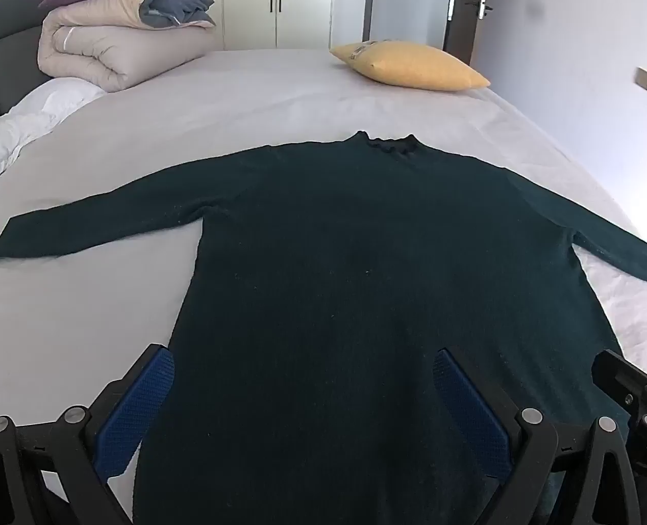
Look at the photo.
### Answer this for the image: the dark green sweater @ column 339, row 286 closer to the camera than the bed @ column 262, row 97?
yes

